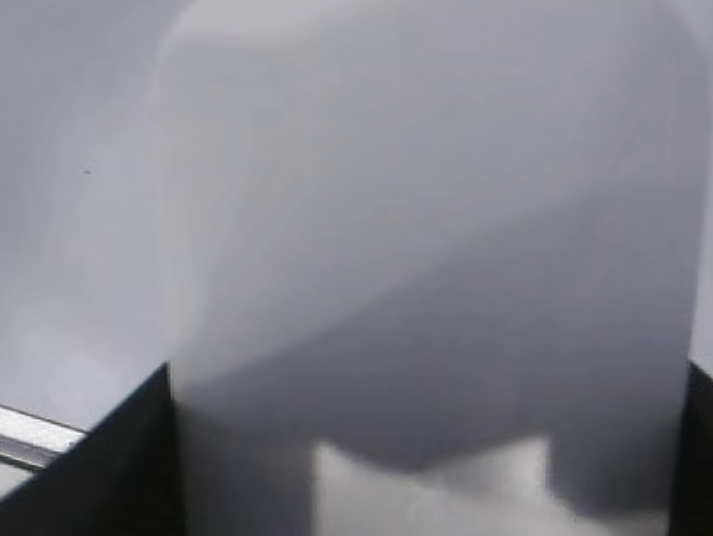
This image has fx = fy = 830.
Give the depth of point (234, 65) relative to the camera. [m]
About 0.089 metres.

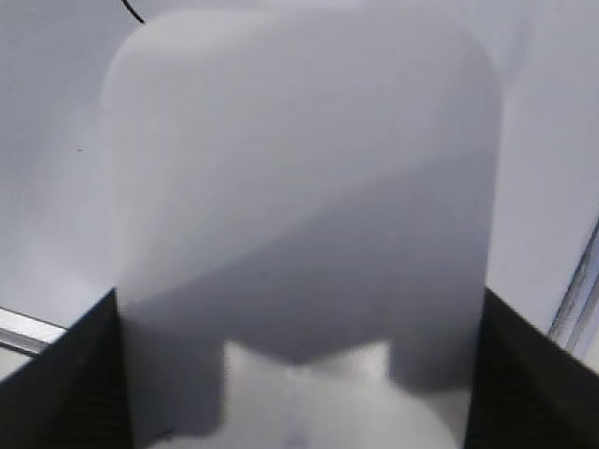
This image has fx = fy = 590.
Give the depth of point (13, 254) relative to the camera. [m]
About 0.300 metres.

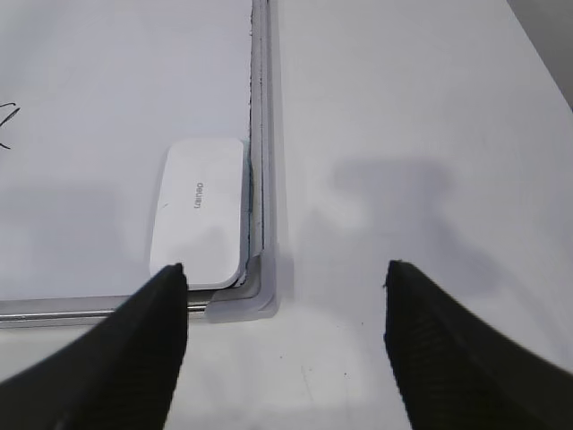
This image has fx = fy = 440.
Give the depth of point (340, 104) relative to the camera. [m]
About 0.446 metres.

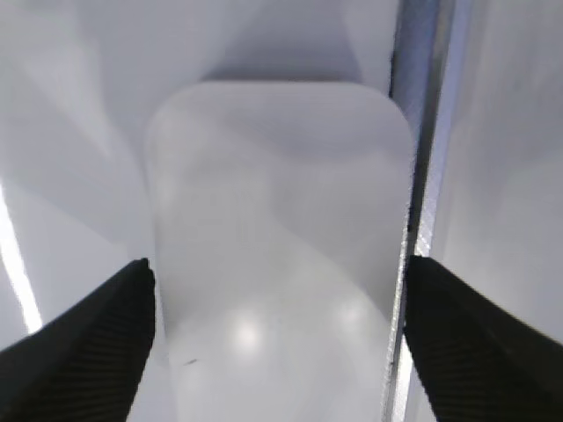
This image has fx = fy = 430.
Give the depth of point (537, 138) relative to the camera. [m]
About 0.150 metres.

